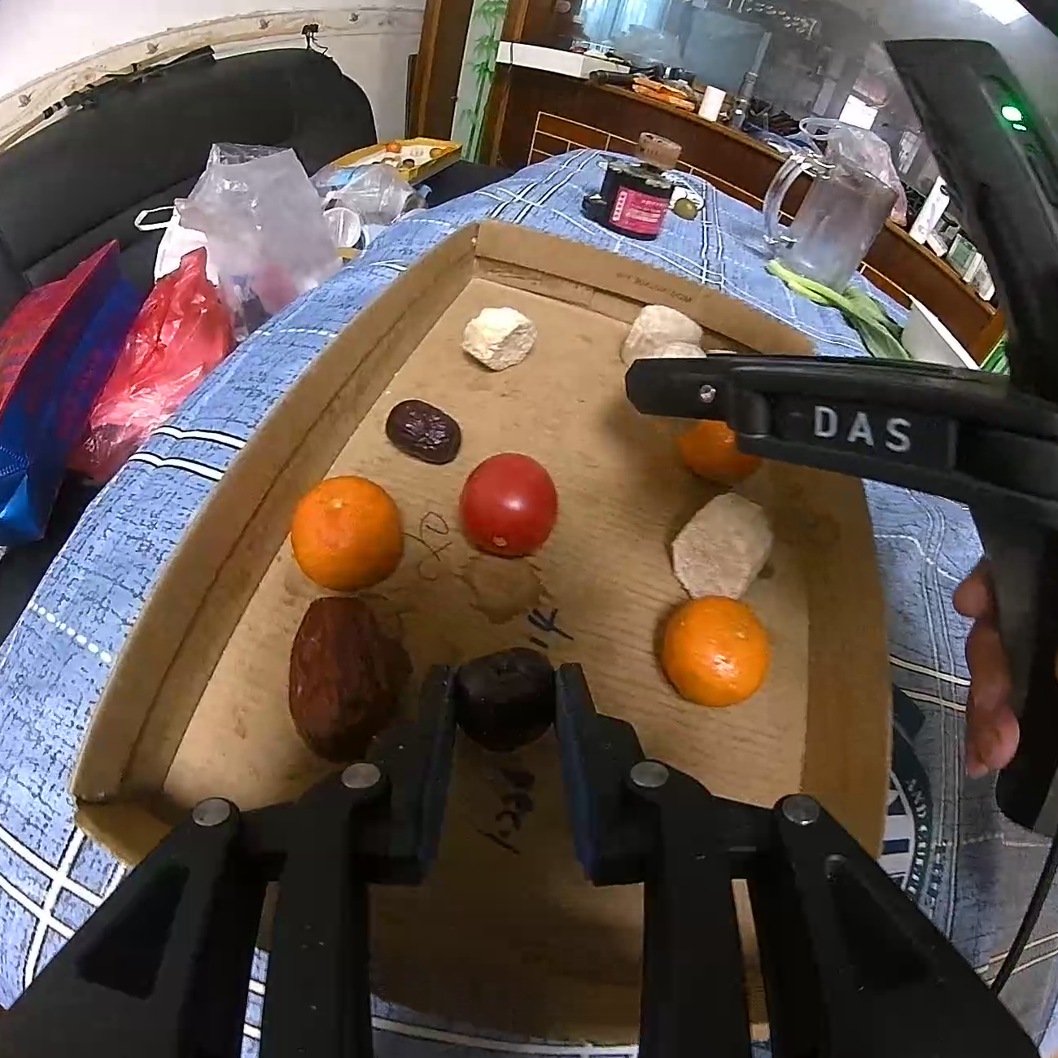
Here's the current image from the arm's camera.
If the picture were rotated 270 degrees clockwise, would the beige chunk at x=723, y=548 appear above or below the red tomato at x=510, y=501?
=> Above.
If the image is read out row by row starting from the top, is the red tomato at x=510, y=501 reached after the dark fruit at x=501, y=692?
=> No.
A person stands opposite the camera, facing it. Is 'reach left from the dark fruit at x=501, y=692' the right advice for getting the beige chunk at x=723, y=548?
=> Yes.
